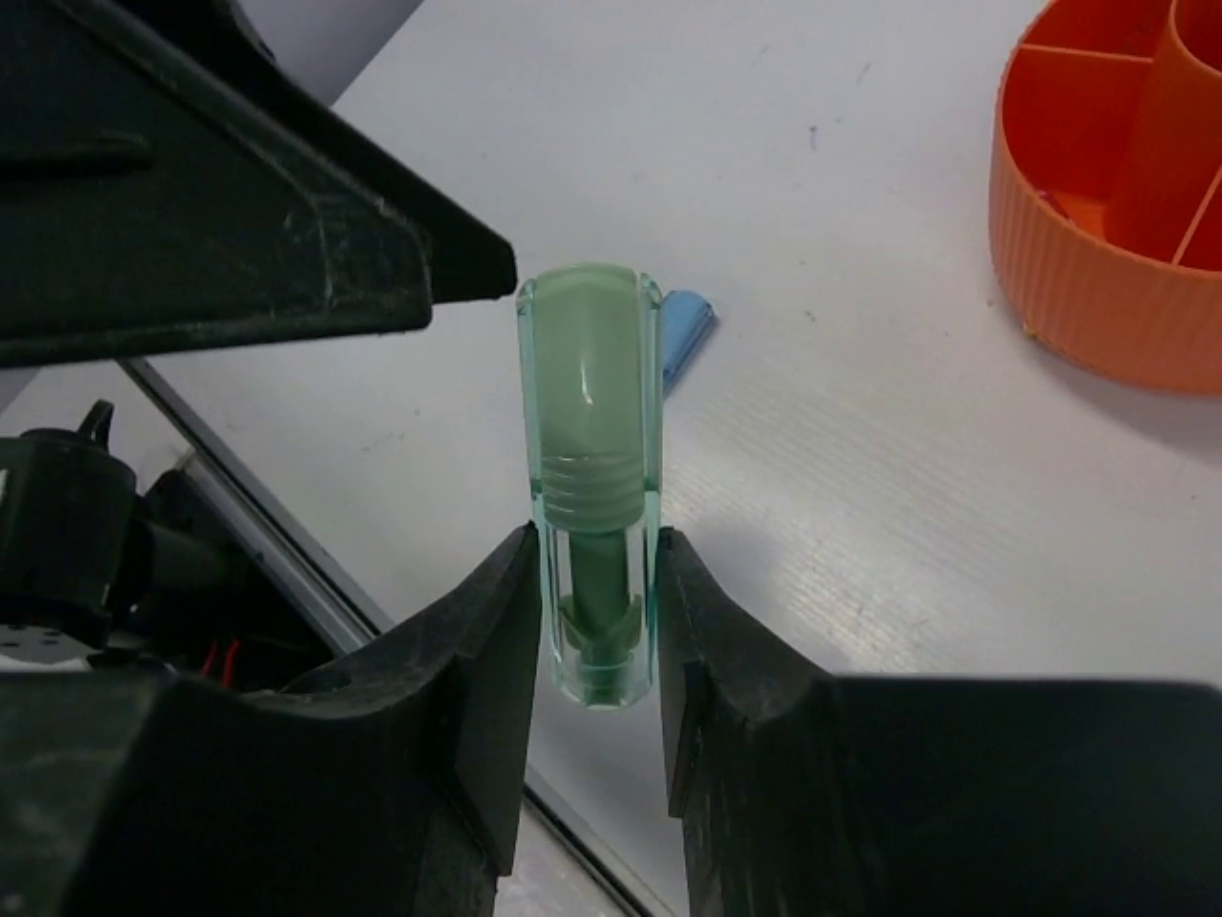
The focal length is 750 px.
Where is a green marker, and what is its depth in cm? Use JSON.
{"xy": [587, 316], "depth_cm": 13.5}
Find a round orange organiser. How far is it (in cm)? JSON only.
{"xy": [1104, 191], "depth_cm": 28.8}
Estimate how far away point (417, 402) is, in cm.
42.1
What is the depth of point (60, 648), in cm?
31.3
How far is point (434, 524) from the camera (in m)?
0.385
